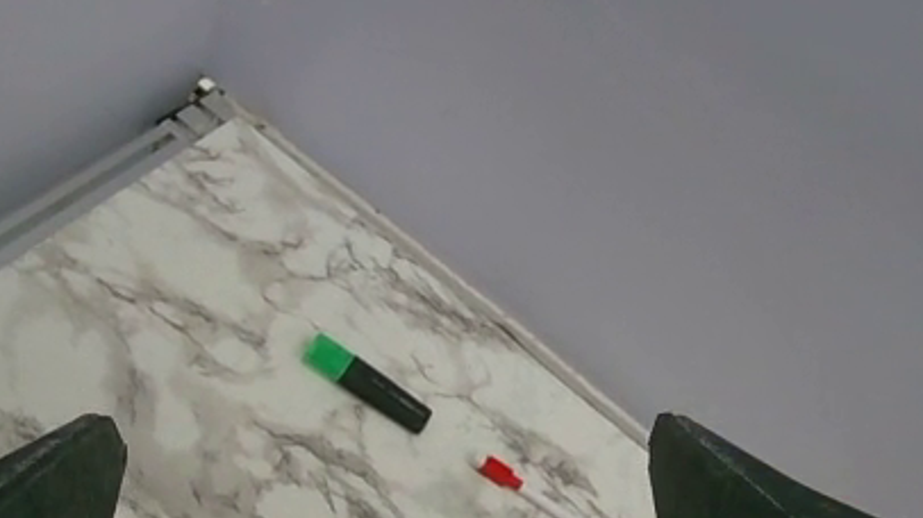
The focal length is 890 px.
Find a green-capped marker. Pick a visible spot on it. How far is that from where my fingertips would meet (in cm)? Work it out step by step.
Where the fingertips would meet: at (385, 437), depth ~ 14.9 cm
Green-capped marker: at (323, 357), depth ~ 66.0 cm
Ahead = object depth - fingertip depth = 66.0 - 14.9 = 51.1 cm
Right of the fingertips ~ -6.8 cm
Down from the fingertips ~ 0.6 cm
Straight-line distance = sqrt(ahead**2 + right**2 + down**2) = sqrt(51.1**2 + (-6.8)**2 + 0.6**2) = 51.6 cm
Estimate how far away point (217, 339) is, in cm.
64.5
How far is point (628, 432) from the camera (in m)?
0.758
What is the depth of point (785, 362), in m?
0.661
